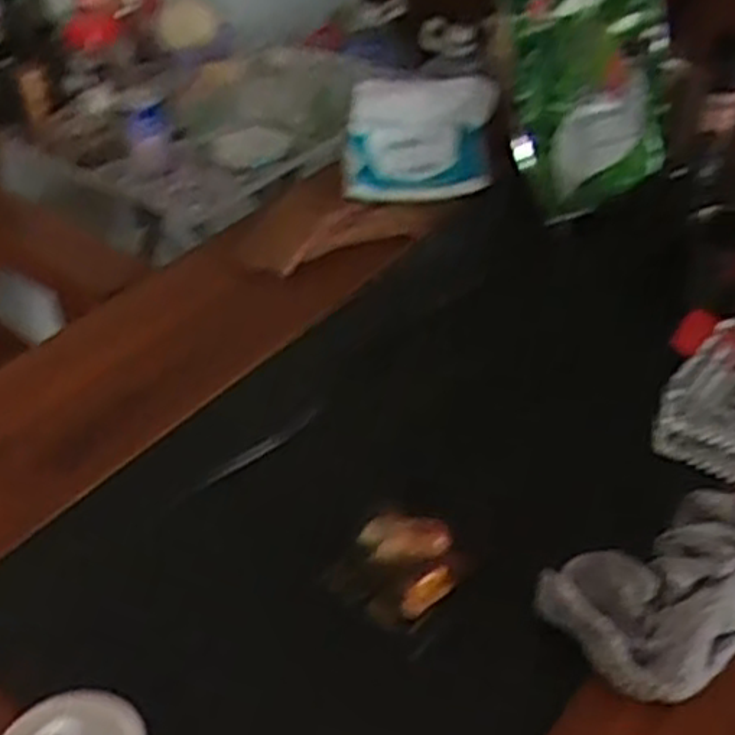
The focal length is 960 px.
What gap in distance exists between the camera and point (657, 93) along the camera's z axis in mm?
1074

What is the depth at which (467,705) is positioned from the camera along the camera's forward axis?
62.7 centimetres

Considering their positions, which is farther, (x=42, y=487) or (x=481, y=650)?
(x=42, y=487)

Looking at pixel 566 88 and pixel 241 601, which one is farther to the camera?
pixel 566 88

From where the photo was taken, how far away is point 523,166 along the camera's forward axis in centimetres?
102.0

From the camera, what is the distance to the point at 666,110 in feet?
3.489

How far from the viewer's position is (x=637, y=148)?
3.485ft

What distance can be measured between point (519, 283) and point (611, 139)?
0.200m

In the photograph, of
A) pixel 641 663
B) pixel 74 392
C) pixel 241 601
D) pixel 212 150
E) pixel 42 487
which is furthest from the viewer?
pixel 212 150

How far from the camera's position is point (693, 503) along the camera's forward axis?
2.272 ft

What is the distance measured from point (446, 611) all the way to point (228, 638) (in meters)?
0.152

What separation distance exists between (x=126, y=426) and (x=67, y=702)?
32.9 cm

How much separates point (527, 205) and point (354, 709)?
593 millimetres

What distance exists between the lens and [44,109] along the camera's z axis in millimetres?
1575

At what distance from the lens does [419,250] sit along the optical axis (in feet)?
3.291

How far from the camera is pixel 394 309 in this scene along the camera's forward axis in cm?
102.4

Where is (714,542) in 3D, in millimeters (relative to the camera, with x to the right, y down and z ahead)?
(232, 117, 645)

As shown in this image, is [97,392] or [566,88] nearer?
[97,392]

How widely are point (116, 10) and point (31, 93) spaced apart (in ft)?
0.791

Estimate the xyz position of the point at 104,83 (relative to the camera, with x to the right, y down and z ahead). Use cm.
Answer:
(-40.9, -43.9, 152.5)

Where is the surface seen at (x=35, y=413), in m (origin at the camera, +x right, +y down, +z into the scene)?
(-0.281, 0.039, 0.806)

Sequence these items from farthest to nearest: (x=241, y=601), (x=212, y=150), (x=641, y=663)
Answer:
(x=212, y=150) → (x=241, y=601) → (x=641, y=663)

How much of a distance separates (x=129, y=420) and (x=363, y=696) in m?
0.340
